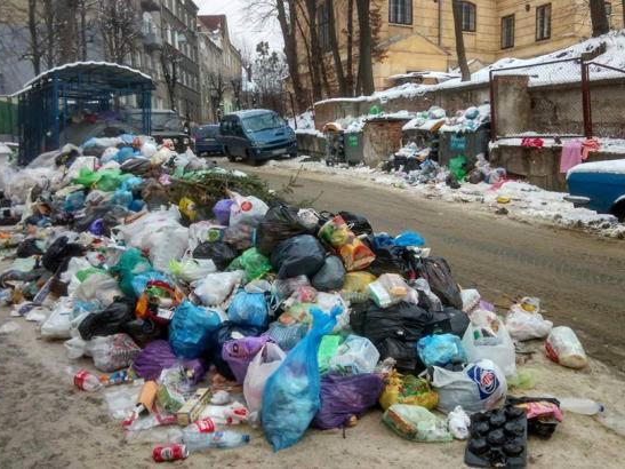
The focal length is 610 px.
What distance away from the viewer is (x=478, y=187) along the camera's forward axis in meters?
13.7

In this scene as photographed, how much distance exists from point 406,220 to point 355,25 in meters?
25.4

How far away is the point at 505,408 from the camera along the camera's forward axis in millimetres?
3598

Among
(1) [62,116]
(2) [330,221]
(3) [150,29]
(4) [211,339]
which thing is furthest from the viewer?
(3) [150,29]

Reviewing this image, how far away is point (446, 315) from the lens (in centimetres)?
453

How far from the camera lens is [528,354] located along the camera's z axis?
4703 millimetres

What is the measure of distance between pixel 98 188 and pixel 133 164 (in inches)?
27.8

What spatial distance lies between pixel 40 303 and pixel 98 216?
2.53m

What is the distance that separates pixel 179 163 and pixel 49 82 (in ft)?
26.0

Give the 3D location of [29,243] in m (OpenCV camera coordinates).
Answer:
(-3.67, 0.11, 8.00)

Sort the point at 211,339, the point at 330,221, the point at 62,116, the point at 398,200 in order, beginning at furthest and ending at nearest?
the point at 62,116, the point at 398,200, the point at 330,221, the point at 211,339

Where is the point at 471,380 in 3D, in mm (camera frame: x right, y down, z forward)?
(990, 908, 3805)

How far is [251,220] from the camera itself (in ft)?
19.2

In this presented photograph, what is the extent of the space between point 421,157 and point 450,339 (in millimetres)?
12670

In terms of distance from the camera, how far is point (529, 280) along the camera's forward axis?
21.4ft

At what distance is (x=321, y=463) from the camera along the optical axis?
10.9 ft

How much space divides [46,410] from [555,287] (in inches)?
190

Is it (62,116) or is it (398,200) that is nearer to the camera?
(398,200)

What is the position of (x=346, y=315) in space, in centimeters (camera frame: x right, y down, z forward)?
(25, 59, 450)

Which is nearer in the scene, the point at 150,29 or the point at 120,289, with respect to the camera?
the point at 120,289

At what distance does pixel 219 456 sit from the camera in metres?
3.41

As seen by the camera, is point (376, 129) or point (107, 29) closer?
point (376, 129)

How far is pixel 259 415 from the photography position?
12.1 ft
